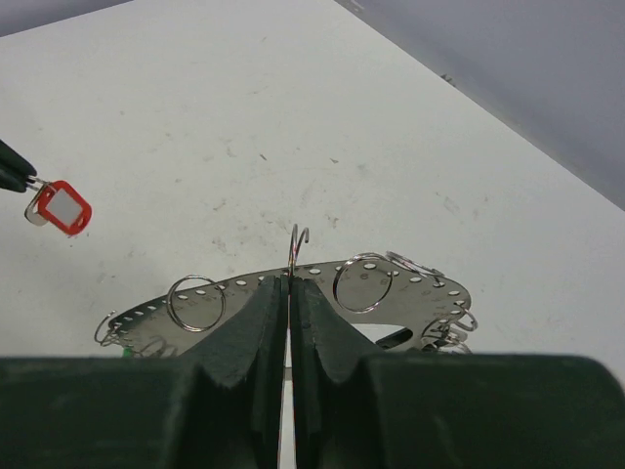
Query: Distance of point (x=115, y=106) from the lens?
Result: about 54.5 centimetres
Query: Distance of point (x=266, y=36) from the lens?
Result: about 68.4 centimetres
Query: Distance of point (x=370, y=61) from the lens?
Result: about 69.6 centimetres
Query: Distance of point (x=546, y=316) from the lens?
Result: about 48.3 centimetres
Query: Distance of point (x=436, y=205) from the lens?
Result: about 54.5 centimetres
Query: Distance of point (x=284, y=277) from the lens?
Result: about 14.5 centimetres
